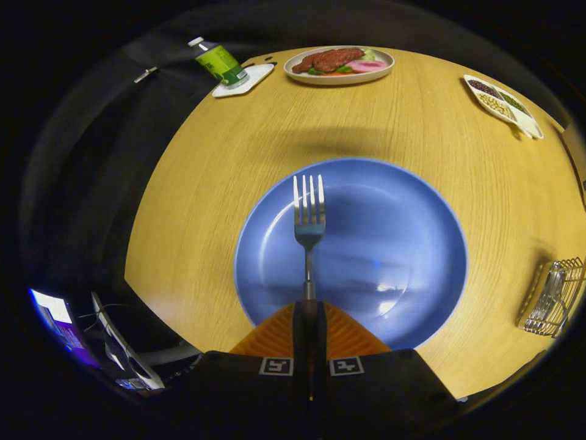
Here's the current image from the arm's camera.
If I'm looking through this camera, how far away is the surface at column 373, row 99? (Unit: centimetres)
22.6 centimetres
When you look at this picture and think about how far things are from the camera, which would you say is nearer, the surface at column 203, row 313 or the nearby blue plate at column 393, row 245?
The nearby blue plate at column 393, row 245
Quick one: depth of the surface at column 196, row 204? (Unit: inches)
11.0 inches
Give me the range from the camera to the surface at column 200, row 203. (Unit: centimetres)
27.6 centimetres
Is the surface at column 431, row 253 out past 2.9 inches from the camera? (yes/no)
Yes
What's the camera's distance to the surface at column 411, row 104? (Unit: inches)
8.0 inches
